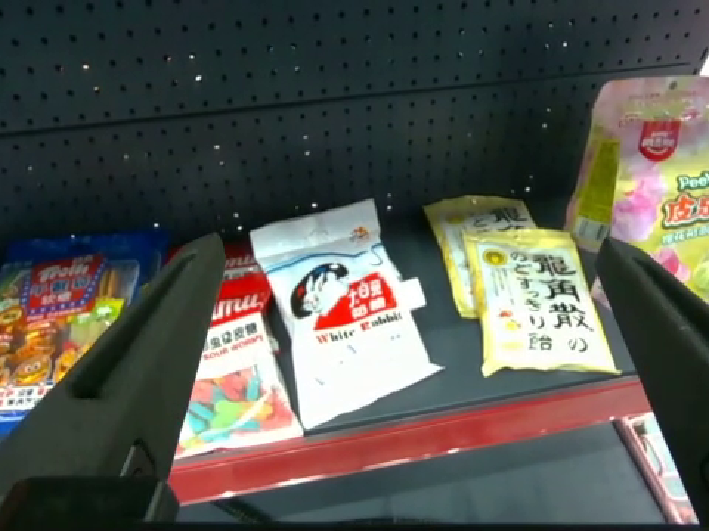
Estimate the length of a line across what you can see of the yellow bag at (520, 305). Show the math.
Actual size ≈ 12.5 cm
Edge pixels: (478, 311), (589, 296)
Apparent size = sqrt((589 - 478)^2 + (311 - 296)^2) = 112 px
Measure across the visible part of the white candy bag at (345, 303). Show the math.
Actual size ≈ 12.5 cm
Edge pixels: (287, 327), (401, 281)
Apparent size = sqrt((401 - 287)^2 + (327 - 281)^2) = 123 px
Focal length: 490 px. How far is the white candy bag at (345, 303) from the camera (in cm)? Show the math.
Distance from the camera = focal length * actual size / apparent size = 490 * 12.5 / 123 = 49.8 cm
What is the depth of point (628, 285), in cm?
12.2
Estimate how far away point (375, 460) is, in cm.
46.0
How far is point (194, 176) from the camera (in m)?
0.56
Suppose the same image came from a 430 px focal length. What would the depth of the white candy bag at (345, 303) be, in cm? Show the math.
Distance from the camera = focal length * actual size / apparent size = 430 * 12.5 / 123 = 43.7 cm
